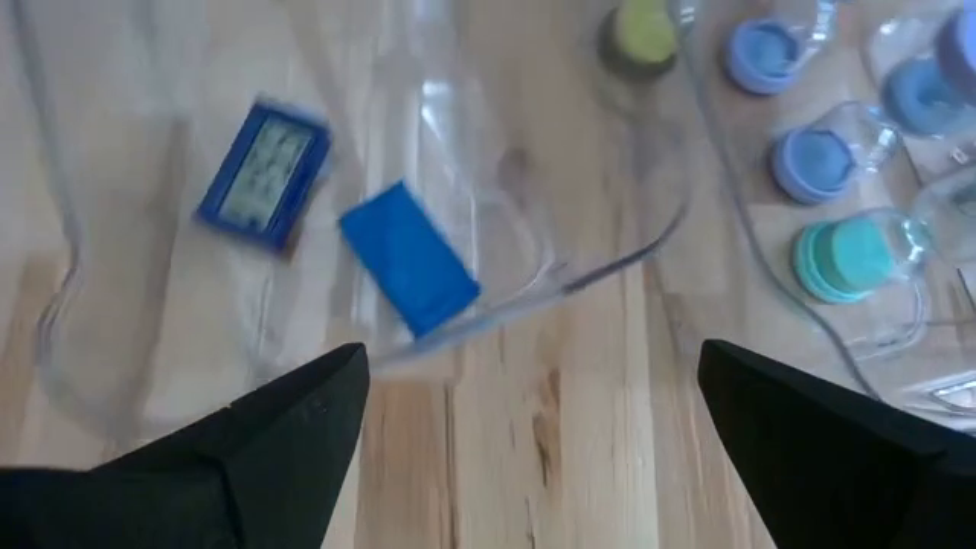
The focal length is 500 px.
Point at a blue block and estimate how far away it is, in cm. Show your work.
Pixel: (412, 261)
Edges: (368, 201), (450, 316)
Apparent span = √((450 - 368)² + (316 - 201)²) = 141 px
Actual span ≈ 6.2 cm
Depth = focal length · actual span / apparent span = 500 · 6.2 / 141 = 22.0 cm
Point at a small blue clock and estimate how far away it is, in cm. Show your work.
Pixel: (252, 206)
Edges: (239, 235), (293, 112)
Apparent span = √((293 - 239)² + (235 - 112)²) = 134 px
Actual span ≈ 6.0 cm
Depth = focal length · actual span / apparent span = 500 · 6.0 / 134 = 22.4 cm
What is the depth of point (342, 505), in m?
0.203
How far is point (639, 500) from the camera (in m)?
0.219
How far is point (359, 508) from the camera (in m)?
0.203
